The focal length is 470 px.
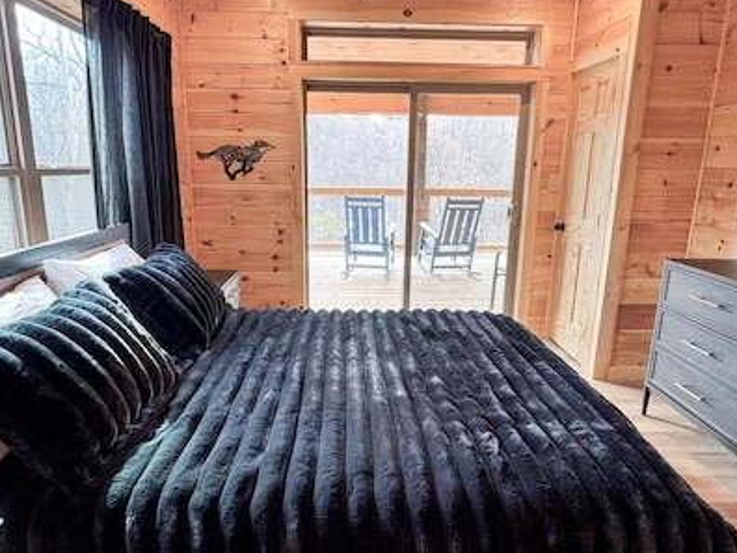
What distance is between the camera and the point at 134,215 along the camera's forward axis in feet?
7.93

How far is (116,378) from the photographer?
1237mm

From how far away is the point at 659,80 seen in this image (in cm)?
267

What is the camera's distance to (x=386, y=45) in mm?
3386

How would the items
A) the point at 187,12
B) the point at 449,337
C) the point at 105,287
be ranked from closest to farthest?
the point at 105,287
the point at 449,337
the point at 187,12

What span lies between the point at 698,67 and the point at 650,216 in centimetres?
84

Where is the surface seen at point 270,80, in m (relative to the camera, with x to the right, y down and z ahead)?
(-0.69, -1.36, 3.26)

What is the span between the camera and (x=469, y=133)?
3.57 meters

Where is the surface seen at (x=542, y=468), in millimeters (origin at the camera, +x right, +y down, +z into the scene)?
(408, 450, 1132)

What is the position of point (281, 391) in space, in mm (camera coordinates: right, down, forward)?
(-273, 359, 1478)

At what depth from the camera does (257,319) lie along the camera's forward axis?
2.19 m

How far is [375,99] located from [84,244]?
88.2 inches

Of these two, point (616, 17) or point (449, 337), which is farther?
point (616, 17)

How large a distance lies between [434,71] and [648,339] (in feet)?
7.32

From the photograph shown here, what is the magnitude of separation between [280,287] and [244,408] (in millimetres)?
2275

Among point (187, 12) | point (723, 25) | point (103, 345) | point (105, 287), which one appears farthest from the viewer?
point (187, 12)

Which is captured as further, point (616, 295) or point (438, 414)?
point (616, 295)

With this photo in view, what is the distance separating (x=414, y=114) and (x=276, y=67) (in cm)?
102

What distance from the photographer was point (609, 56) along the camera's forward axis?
2828 millimetres

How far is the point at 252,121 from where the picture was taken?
3.31 metres

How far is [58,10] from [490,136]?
9.01ft

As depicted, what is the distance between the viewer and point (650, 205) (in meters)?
2.83

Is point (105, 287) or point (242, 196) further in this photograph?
point (242, 196)
